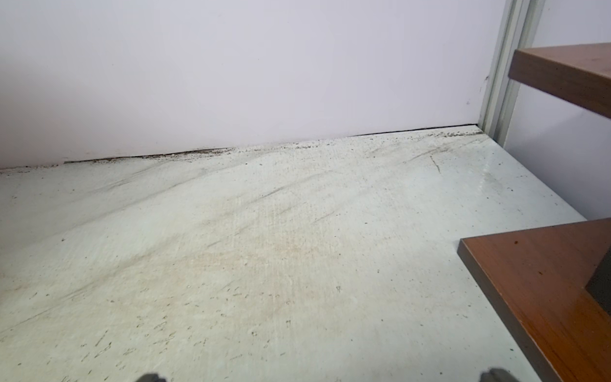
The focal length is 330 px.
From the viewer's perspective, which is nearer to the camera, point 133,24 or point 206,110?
point 133,24

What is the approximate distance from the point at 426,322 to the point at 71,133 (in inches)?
18.08

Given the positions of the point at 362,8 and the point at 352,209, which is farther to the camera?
the point at 362,8

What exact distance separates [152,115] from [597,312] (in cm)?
47.9

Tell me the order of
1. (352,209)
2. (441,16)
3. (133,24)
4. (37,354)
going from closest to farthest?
(37,354) → (352,209) → (133,24) → (441,16)

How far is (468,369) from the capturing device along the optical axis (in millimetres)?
206

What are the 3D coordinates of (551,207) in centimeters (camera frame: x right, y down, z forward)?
(25.5, 1.6, 32.9)

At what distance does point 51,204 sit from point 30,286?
4.89 inches

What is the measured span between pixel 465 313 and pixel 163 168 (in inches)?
14.75

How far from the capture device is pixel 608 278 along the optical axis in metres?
0.210

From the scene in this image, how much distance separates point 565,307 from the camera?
218mm

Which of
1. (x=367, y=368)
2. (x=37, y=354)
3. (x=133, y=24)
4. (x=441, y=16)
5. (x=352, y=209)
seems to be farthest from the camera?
(x=441, y=16)

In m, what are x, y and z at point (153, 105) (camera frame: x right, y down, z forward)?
(-0.189, -0.099, 0.425)

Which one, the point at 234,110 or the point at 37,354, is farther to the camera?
the point at 234,110

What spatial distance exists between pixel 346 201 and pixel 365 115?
0.517 feet

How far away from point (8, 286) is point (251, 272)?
8.09 inches

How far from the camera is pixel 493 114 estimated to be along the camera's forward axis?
18.09 inches

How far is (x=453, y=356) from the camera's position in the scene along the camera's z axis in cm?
21.3

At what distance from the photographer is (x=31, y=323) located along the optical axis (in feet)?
0.839

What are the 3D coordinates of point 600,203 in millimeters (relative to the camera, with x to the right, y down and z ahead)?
(304, 12, 324)

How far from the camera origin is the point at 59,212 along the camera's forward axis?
14.49 inches

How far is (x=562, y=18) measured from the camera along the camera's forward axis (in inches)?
13.95

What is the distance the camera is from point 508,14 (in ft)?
1.325
